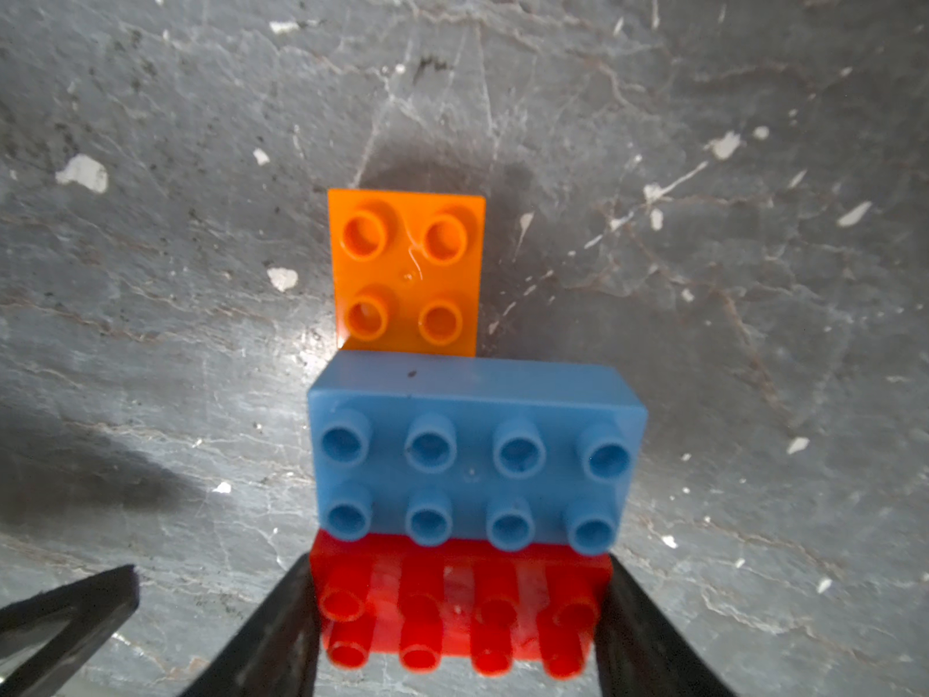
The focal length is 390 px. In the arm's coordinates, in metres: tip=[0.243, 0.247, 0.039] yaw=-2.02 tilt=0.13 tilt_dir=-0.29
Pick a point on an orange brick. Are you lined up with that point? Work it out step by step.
Orange brick: at (406, 240)
Spot straight below the gripper: (465, 572)
Gap right in the image ≈ -0.013 m
Gap up in the image ≈ 0.071 m
Image right, in the arm's axes = (cos(yaw), sin(yaw)) = (cos(-2.02), sin(-2.02)) = (-0.434, -0.901)
Image up, in the arm's axes = (-sin(yaw), cos(yaw)) = (0.901, -0.434)
Move = gap right × image right + gap up × image up = -0.013 × (-0.434, -0.901) + 0.071 × (0.901, -0.434) = (0.070, -0.019) m
New position = tip + move = (0.243, 0.247) + (0.070, -0.019) = (0.313, 0.228) m
Length of the move = √(0.070² + (-0.019)²) = 0.073 m
Lined up (within 0.02 m)? 0.073 ≥ 0.02, so no
